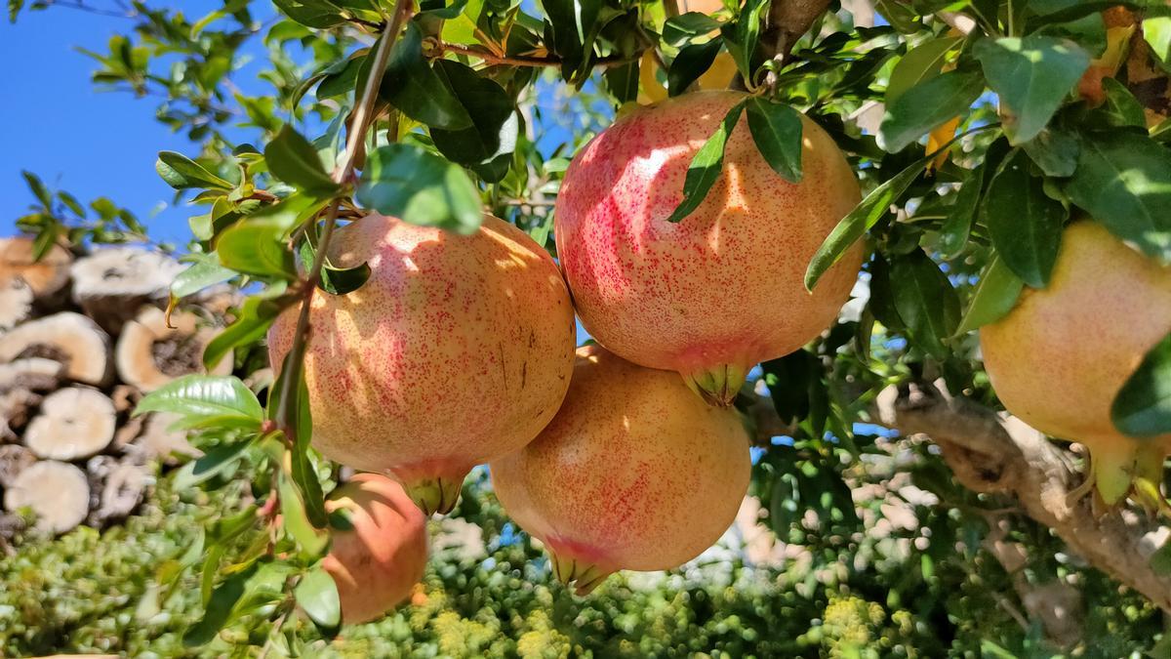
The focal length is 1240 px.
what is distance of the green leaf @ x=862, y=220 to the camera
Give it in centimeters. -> The camera is 36.3 centimeters from the green leaf @ x=862, y=220.
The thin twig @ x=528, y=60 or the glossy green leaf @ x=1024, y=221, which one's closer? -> The glossy green leaf.
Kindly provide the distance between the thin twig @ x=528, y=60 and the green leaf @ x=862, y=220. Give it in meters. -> Somewhere around 0.142 meters.
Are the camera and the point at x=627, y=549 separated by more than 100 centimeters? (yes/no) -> no
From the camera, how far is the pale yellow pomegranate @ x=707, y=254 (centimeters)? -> Around 39.1 centimeters.
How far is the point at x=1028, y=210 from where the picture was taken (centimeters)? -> I'd estimate 35.5 centimeters.
